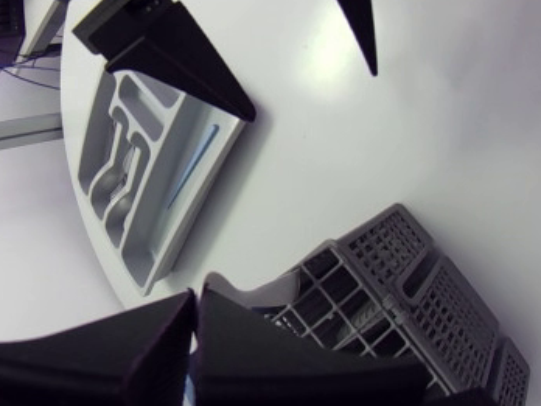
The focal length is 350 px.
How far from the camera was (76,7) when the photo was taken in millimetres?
590

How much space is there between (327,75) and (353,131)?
0.186ft

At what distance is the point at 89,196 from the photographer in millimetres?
580

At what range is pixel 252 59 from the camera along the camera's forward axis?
355 millimetres

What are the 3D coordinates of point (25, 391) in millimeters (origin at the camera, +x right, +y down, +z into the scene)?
(-30, 25, 32)

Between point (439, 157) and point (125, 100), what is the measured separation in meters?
0.417

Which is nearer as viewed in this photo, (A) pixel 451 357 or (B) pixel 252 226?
(A) pixel 451 357

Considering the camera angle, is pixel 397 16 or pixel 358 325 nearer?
pixel 358 325

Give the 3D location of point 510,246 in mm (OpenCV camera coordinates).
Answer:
(196, 33, 235)

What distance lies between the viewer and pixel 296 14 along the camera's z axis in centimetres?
30.7

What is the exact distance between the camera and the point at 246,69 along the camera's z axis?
1.189 feet

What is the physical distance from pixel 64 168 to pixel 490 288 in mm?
1140

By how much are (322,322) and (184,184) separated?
33.8 cm

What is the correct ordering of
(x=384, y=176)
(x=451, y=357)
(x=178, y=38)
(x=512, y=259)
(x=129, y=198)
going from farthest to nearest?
(x=129, y=198), (x=384, y=176), (x=512, y=259), (x=451, y=357), (x=178, y=38)

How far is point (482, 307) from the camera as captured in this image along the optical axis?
0.247 meters

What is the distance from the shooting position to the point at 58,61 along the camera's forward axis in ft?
4.110

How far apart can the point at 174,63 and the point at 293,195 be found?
0.771ft

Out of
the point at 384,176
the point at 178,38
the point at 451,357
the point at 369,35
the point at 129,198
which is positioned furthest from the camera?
the point at 129,198

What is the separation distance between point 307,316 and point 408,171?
160 mm

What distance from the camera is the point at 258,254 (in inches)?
16.49

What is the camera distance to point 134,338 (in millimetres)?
59

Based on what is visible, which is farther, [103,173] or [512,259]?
[103,173]

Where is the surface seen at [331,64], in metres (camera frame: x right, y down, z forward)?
(0.059, -0.124, 0.300)
